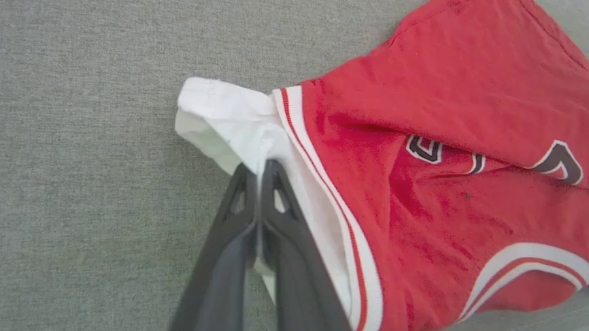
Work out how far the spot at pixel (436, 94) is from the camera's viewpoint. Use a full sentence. Along the camera's viewing axis, the spot at pixel (436, 94) is 22.7cm out.
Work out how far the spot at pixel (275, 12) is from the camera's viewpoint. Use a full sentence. Along the camera's viewing axis, the spot at pixel (275, 12) is 20.1cm out.
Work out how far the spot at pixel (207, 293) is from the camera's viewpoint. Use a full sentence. Along the camera's viewing axis, the spot at pixel (207, 293) is 6.2cm out.
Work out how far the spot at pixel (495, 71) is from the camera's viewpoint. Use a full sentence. Along the camera's viewing axis, the spot at pixel (495, 71) is 26.2cm out.
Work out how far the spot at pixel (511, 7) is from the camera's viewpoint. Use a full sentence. Along the camera's viewing axis, the spot at pixel (511, 7) is 30.5cm out.
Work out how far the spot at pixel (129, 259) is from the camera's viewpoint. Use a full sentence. Along the camera's viewing axis, the spot at pixel (129, 259) is 14.4cm out.
